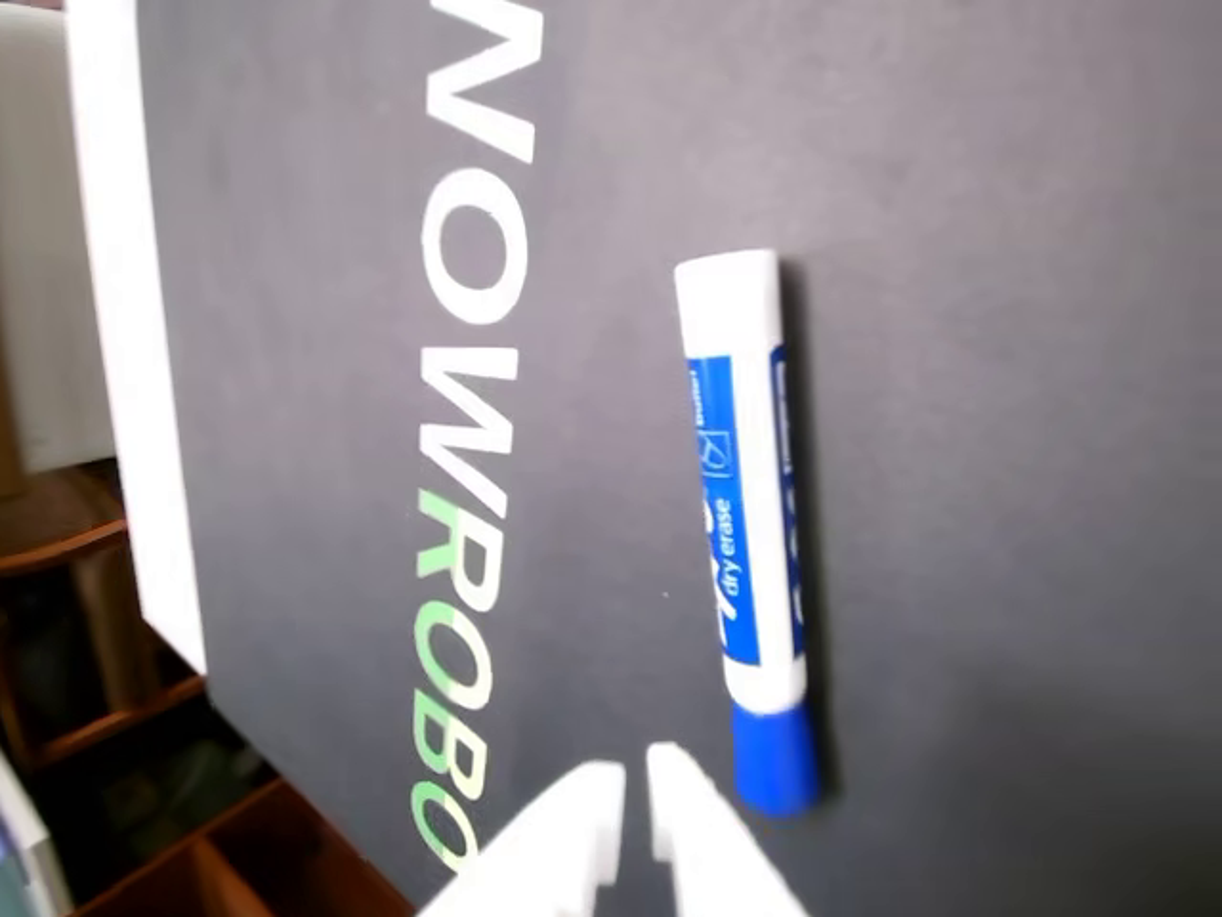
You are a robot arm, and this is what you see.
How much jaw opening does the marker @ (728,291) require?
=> 0.7 in
